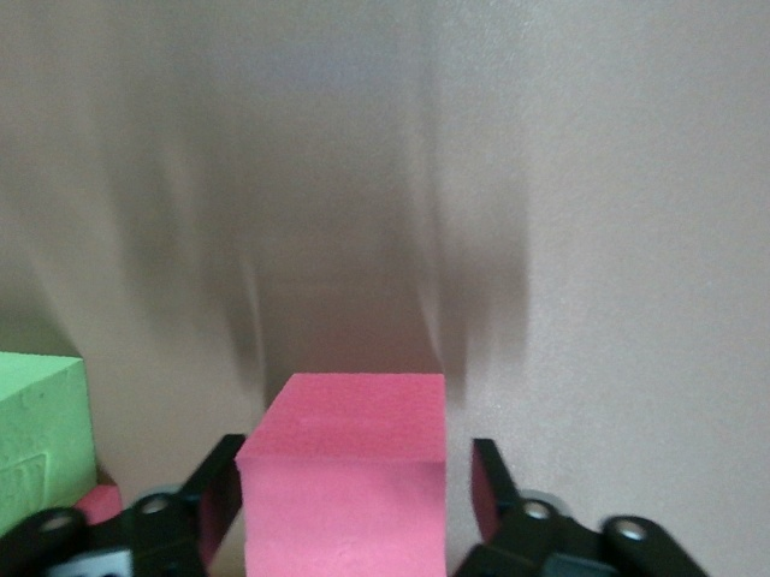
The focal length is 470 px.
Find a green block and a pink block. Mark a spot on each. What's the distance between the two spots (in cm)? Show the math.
Green block: pixel (46, 438), depth ≈ 17.6 cm
Pink block: pixel (343, 462), depth ≈ 12.2 cm
Offset across the image ≈ 11.9 cm
Depth offset = 17.6 − 12.2 = 5.4 cm
Straight-line distance = √(offset across the image² + depth offset²) = √(11.9² + 5.4²) = 13.1 cm
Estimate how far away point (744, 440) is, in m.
0.172
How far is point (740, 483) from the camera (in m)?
0.176
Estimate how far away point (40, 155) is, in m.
0.173
